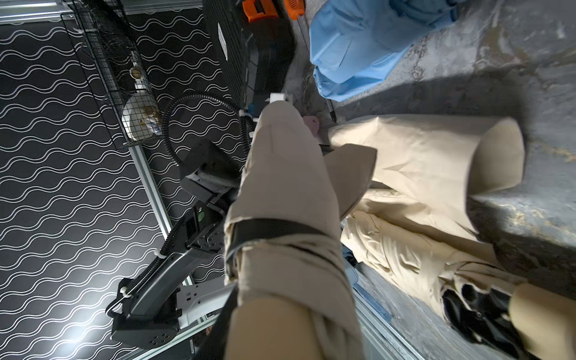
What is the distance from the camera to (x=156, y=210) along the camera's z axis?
0.671 m

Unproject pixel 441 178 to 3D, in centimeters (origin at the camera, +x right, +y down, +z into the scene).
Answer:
(11.1, 0.2, 13.7)

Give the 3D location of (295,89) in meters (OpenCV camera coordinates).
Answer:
(0.030, -0.153, 0.380)

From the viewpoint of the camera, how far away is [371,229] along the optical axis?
0.231 meters

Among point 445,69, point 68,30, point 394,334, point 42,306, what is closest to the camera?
point 445,69

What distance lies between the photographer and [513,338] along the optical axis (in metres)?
0.128

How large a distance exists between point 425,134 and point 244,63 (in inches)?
12.24

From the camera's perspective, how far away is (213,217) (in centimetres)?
33.2

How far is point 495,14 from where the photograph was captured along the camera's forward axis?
125 millimetres

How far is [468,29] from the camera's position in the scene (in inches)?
5.41

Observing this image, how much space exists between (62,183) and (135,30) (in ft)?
1.577

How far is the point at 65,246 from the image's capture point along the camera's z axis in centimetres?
61.5

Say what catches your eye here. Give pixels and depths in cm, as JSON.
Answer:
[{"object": "cream umbrella", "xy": [421, 154], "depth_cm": 14.3}]

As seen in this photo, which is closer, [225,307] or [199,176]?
[225,307]

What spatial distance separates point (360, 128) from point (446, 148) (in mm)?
77

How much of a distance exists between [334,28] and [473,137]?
0.468 feet

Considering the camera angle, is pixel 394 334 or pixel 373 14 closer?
pixel 373 14

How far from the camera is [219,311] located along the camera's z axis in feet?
0.265
